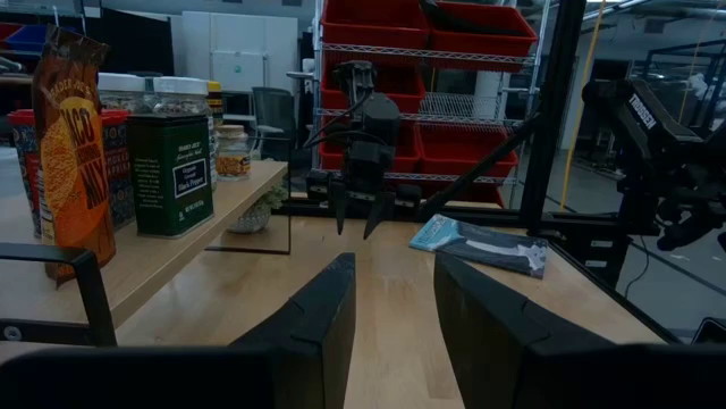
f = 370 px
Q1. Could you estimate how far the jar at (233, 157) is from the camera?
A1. 40.4 cm.

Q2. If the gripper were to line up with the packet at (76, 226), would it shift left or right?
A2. Left.

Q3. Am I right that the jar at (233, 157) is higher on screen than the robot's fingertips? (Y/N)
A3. Y.

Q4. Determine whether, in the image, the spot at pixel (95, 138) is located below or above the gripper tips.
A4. Above.

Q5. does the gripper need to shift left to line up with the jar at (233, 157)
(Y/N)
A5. Y.

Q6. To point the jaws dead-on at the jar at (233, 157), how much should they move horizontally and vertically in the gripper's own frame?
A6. Left by 15.8 cm, down by 3.0 cm.

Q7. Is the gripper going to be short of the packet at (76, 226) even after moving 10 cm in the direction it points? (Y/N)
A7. N.

